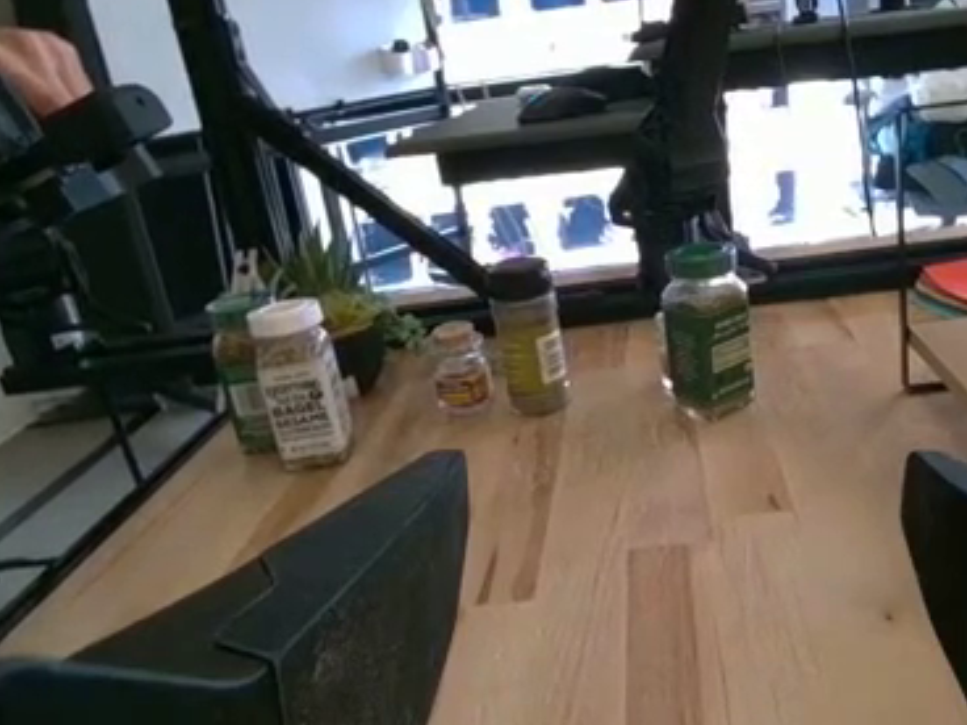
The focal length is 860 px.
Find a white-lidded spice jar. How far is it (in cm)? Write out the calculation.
Location: (298, 376)
Edges: (278, 302), (324, 464)
Size in pixels = sqrt((324 - 278)^2 + (464 - 302)^2) = 168 px
True size ≈ 11.1 cm
Depth = focal length * true size / size in pixels = 860 * 11.1 / 168 = 56.8 cm
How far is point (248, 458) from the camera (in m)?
0.593
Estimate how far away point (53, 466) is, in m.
2.565
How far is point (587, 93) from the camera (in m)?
0.740
